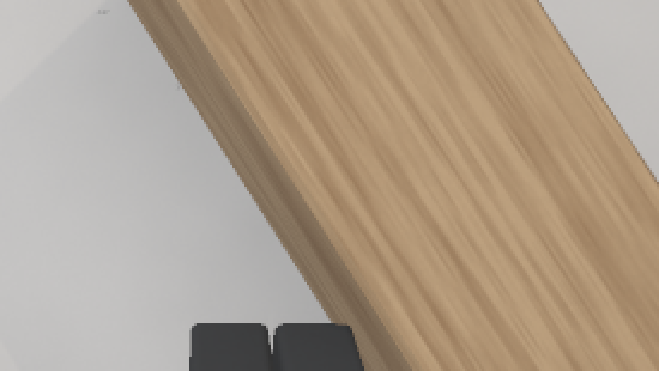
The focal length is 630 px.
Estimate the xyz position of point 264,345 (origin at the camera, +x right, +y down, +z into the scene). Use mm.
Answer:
(-9, 22, 83)

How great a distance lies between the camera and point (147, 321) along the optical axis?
0.117 m

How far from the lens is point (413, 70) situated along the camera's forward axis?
92 mm

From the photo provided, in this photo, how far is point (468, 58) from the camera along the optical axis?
9.4 centimetres

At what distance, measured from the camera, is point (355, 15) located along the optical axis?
92mm

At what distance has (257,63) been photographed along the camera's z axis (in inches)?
3.47

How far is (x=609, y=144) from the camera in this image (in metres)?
0.096

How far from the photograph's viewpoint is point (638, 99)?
0.474 feet

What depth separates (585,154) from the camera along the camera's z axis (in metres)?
0.095

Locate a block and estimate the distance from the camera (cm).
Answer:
[456,199], 9.0 cm
